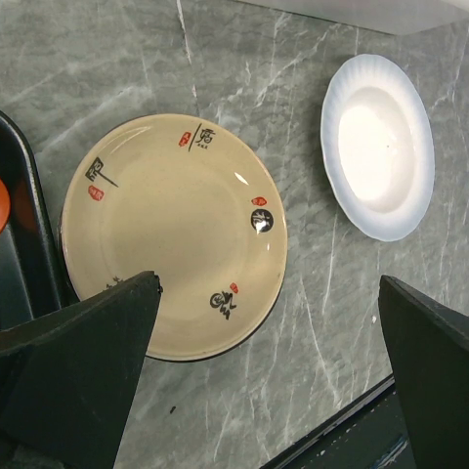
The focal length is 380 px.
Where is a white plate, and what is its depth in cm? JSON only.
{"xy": [376, 134], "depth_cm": 41.2}
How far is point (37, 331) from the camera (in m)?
0.09
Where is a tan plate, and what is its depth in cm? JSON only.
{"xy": [172, 197], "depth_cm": 25.2}
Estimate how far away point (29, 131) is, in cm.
21.8
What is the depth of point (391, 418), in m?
0.43
